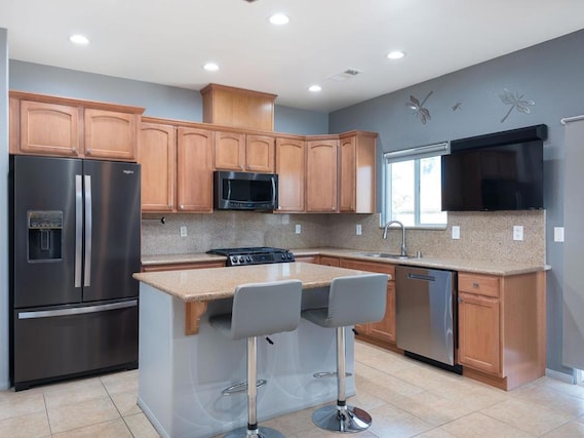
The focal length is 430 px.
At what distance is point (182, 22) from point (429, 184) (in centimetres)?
285

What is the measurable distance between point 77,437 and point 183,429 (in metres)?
0.65

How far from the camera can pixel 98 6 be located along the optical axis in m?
2.82

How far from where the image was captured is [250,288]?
2.09 metres

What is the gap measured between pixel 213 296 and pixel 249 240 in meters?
2.93

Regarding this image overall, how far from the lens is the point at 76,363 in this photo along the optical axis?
332 cm

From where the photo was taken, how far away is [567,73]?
130 inches

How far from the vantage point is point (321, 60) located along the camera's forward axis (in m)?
3.83

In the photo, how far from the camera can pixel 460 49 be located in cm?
357

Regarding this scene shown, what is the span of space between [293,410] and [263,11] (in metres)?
2.68

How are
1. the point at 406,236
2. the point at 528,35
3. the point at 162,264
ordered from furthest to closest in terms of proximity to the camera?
the point at 406,236 → the point at 162,264 → the point at 528,35

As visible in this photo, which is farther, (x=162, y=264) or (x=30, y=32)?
(x=162, y=264)

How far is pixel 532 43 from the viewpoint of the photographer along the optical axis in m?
3.46

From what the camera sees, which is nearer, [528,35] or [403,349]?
[528,35]

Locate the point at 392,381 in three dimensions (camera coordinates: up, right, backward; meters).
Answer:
(-1.27, 0.79, -3.35)

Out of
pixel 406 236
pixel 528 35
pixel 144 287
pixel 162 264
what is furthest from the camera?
pixel 406 236

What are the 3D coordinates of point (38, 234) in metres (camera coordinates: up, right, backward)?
(-0.12, -1.91, -3.21)

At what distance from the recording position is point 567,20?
3.04 metres

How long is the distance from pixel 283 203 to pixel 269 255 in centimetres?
75

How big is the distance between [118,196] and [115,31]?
4.16ft

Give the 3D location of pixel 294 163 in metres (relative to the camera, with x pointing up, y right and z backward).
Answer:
(0.65, 0.02, -5.03)

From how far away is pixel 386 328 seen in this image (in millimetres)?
4099
